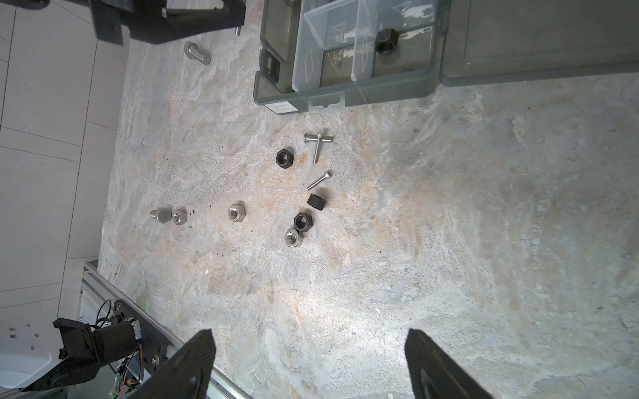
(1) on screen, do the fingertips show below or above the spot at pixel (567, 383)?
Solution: above
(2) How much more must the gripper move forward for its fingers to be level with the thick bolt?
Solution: roughly 320 mm
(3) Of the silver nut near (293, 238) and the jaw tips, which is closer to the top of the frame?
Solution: the silver nut near (293, 238)
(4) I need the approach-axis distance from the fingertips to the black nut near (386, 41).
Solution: roughly 215 mm
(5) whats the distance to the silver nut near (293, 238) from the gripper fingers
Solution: roughly 202 mm
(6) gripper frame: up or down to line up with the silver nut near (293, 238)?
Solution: down
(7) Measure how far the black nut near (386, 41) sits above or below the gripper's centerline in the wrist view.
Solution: 132 mm up
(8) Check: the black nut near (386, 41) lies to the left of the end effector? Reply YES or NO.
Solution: NO
